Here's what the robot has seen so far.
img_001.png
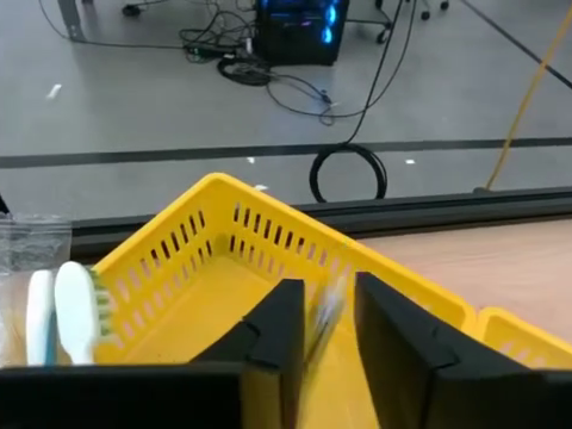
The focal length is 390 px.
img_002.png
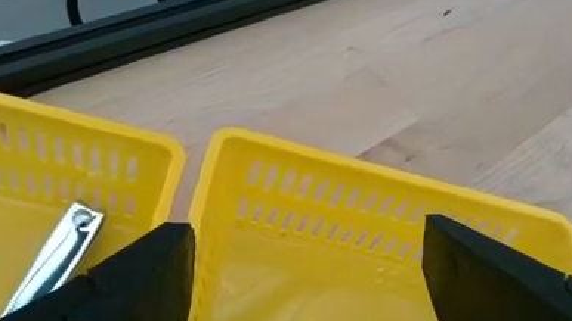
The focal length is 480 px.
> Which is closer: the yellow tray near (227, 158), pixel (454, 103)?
That would be the yellow tray near (227, 158).
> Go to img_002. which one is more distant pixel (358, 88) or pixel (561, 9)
Probably pixel (561, 9).
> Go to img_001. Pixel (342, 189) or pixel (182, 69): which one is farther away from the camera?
My answer is pixel (182, 69).
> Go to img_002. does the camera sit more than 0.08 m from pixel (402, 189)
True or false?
True.
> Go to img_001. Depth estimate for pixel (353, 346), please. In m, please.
Approximately 0.21 m.
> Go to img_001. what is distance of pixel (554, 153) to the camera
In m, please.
It's roughly 1.93 m from the lens.
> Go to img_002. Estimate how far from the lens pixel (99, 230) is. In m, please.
It's about 0.20 m away.
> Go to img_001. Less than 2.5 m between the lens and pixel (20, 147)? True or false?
True.
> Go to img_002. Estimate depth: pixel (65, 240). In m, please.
Its depth is about 0.18 m.
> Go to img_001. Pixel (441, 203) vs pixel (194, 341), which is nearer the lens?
Pixel (194, 341) is nearer.
